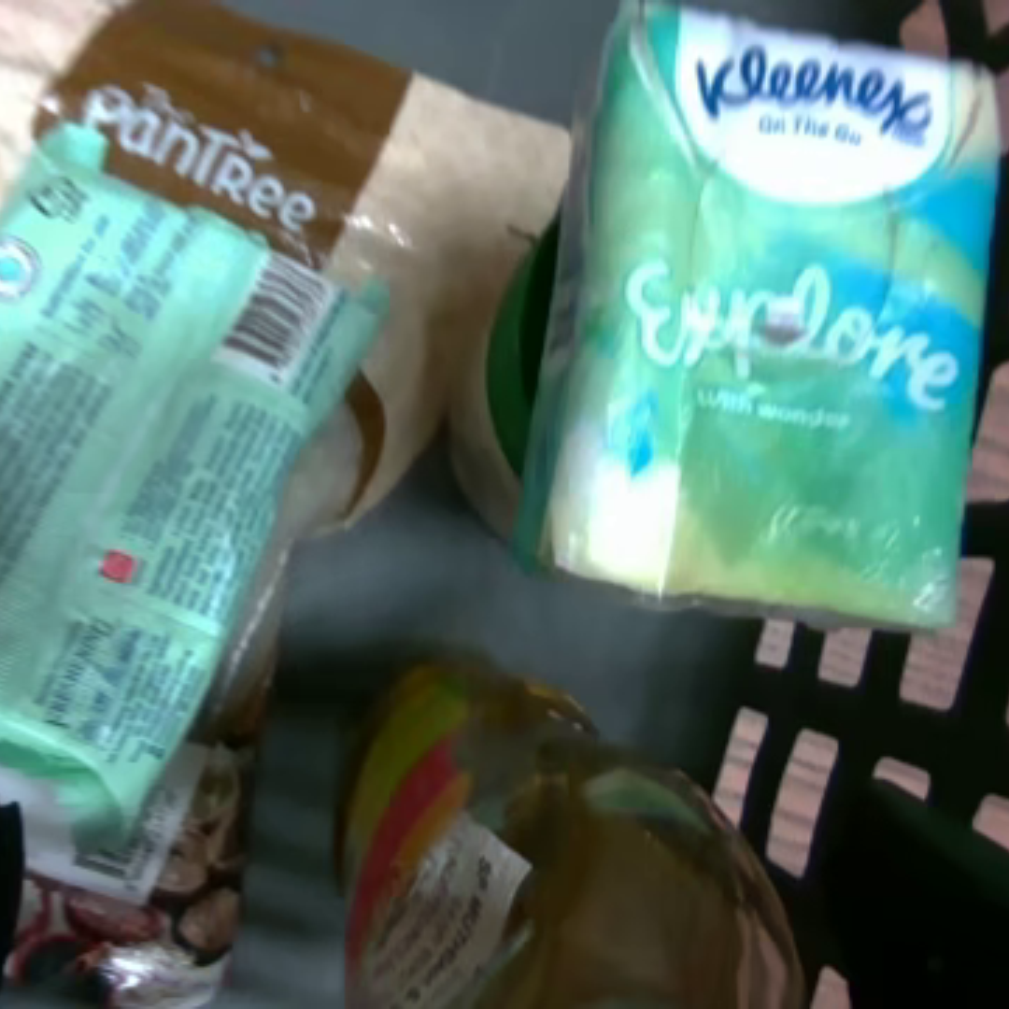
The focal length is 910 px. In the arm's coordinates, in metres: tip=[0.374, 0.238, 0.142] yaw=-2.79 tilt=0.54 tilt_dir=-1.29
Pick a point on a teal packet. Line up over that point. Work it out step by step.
Teal packet: pixel (1, 592)
Spot straight below the gripper: (364, 693)
Gap right in the image ≈ -0.064 m
Gap up in the image ≈ 0.023 m
Image right, in the arm's axes = (cos(yaw), sin(yaw)) = (cos(-2.79), sin(-2.79)) = (-0.939, -0.344)
Image up, in the arm's axes = (-sin(yaw), cos(yaw)) = (0.344, -0.939)
Move = gap right × image right + gap up × image up = -0.064 × (-0.939, -0.344) + 0.023 × (0.344, -0.939) = (0.068, 0.000) m
Target = tip + move = (0.374, 0.238) + (0.068, 0.000) = (0.442, 0.238) m
Length of the move = √(0.068² + 0.000²) = 0.068 m
Lined up before the move (within 0.02 m)? 0.068 ≥ 0.02, so no
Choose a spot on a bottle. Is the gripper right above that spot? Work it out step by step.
Bottle: pixel (553, 878)
Spot straight below the gripper: (364, 693)
Gap right in the image ≈ 0.018 m
Gap up in the image ≈ -0.004 m
Image right, in the arm's axes = (cos(yaw), sin(yaw)) = (cos(-2.79), sin(-2.79)) = (-0.939, -0.344)
Image up, in the arm's axes = (-sin(yaw), cos(yaw)) = (0.344, -0.939)
Move = gap right × image right + gap up × image up = 0.018 × (-0.939, -0.344) + (-0.004) × (0.344, -0.939) = (-0.018, -0.002) m
Target = tip + move = (0.374, 0.238) + (-0.018, -0.002) = (0.356, 0.236) m
Length of the move = √((-0.018)² + (-0.002)²) = 0.018 m
Lined up (within 0.02 m)? 0.018 < 0.02, so yes
